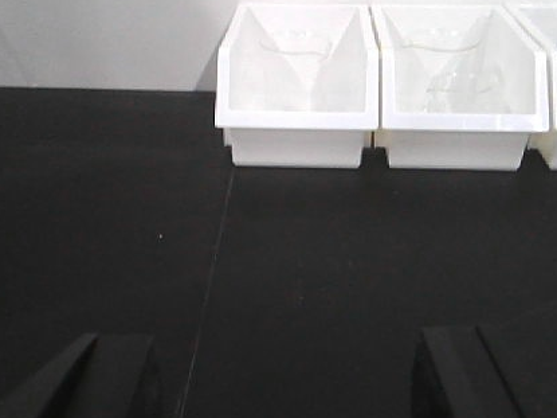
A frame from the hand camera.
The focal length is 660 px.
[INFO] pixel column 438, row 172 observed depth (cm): 65.4
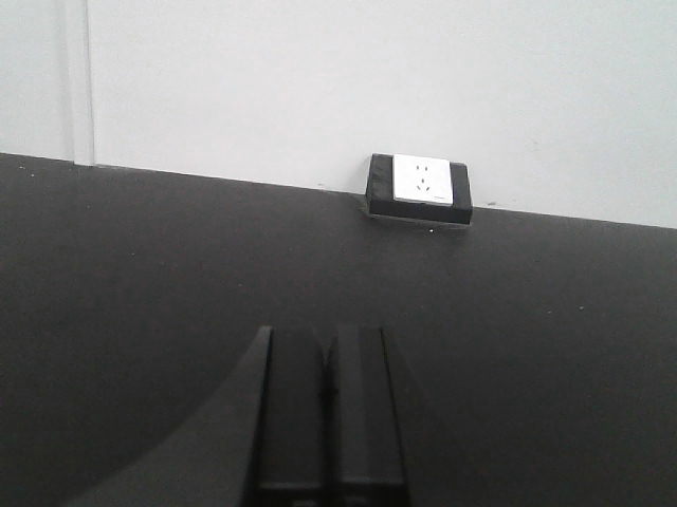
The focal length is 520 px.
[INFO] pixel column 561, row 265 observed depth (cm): 65.4
